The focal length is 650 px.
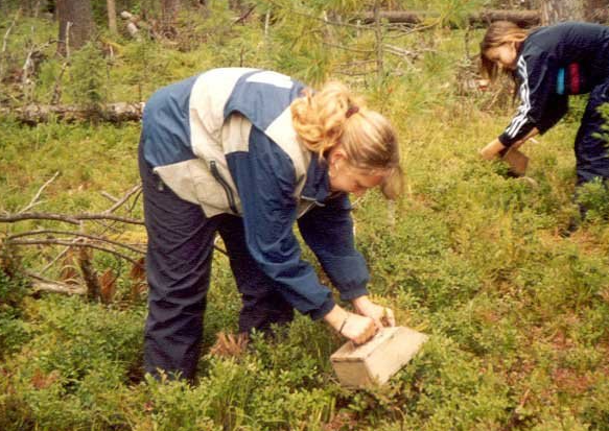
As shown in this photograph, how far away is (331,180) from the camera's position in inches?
105

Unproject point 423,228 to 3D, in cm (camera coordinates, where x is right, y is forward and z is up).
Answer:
(81, 444, -9)

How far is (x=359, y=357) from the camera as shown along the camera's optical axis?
9.23 feet

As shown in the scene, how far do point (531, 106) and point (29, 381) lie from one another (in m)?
3.65

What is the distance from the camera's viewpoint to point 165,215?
3.06 m

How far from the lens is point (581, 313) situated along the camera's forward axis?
12.1 ft

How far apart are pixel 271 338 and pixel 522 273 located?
5.43ft

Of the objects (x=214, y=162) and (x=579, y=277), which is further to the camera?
(x=579, y=277)

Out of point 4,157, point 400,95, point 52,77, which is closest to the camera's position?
point 400,95

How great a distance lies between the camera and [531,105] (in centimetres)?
464

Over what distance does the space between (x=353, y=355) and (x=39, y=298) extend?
2358mm

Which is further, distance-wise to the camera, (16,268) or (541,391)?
(16,268)

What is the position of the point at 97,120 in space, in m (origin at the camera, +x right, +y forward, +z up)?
(-2.51, 7.97, 1.16)

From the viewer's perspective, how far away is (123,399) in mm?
3099

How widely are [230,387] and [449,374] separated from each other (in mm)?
1016

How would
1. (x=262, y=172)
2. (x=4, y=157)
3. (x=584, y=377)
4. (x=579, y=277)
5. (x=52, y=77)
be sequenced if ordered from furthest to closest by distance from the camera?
1. (x=52, y=77)
2. (x=4, y=157)
3. (x=579, y=277)
4. (x=584, y=377)
5. (x=262, y=172)

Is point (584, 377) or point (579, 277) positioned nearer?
point (584, 377)

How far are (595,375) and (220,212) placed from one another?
1898 millimetres

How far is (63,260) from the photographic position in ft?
15.4

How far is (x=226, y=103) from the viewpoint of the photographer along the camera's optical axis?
2736 mm

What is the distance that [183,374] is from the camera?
3310 mm

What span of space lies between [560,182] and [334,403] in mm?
3152

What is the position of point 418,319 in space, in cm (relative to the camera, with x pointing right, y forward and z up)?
(61, 348, -56)
